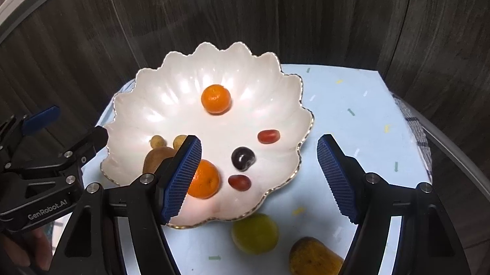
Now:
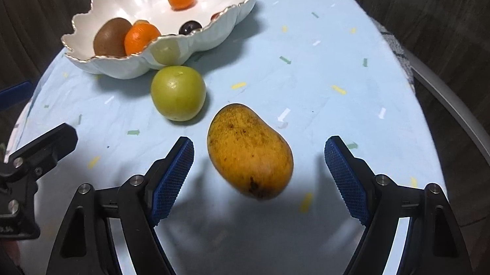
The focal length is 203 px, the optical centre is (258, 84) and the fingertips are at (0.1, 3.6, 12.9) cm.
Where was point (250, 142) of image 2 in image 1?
[325, 271]
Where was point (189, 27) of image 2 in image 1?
[243, 157]
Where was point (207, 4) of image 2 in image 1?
[243, 105]
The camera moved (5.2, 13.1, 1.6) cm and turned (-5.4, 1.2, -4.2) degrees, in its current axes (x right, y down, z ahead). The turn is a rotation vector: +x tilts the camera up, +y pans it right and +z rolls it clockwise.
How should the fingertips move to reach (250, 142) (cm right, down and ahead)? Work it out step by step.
Same point in image 1: (325, 271)
Lens distortion: too large to triangulate
Depth by eye: about 12.0 cm
Right of the camera: about -0.5 cm
Down from the camera: about 3.6 cm
From the fingertips = (right, down, depth) - fingertips = (-0.5, 3.6, 12.0) - (0.1, 3.6, 12.9) = (-0.6, 0.0, -0.9) cm
Is that point where the fingertips would close? yes
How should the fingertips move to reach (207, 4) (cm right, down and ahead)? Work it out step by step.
Same point in image 1: (243, 105)
Lens distortion: too large to triangulate
Depth by eye: about 29.9 cm
Right of the camera: about -8.2 cm
Down from the camera: about -12.8 cm
From the fingertips = (right, down, depth) - fingertips = (-8.2, -12.8, 29.9) - (0.1, 3.6, 12.9) = (-8.3, -16.4, 17.0) cm
Is that point where the fingertips would close? no
